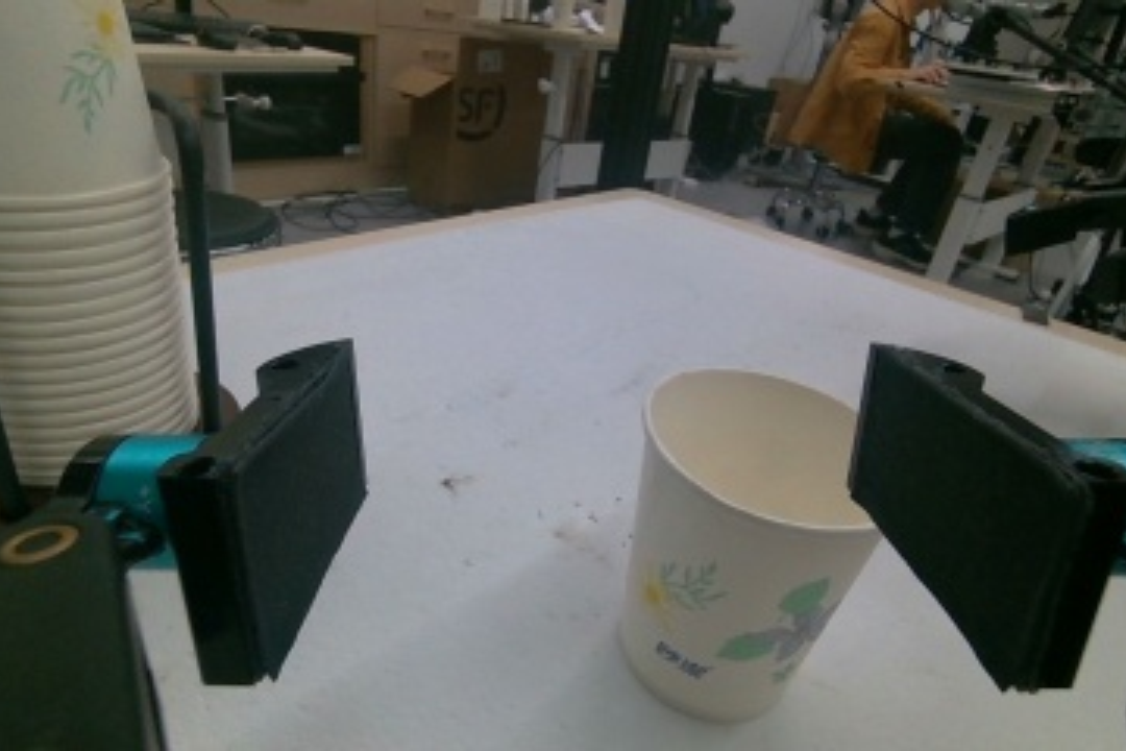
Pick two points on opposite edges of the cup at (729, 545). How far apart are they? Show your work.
Actual size ≈ 5.7 cm
Edge pixels: (634, 535), (864, 561)
Size in the image = √((864 - 634)² + (561 - 535)²) = 231 px
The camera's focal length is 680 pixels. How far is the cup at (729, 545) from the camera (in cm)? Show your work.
Distance = focal length · actual size / size in the image = 680 · 5.7 / 231 = 16.8 cm
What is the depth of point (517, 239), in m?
0.548
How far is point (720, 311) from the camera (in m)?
0.471
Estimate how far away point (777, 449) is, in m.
0.205
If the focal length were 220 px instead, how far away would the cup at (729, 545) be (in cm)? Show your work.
Distance = focal length · actual size / size in the image = 220 · 5.7 / 231 = 5.4 cm
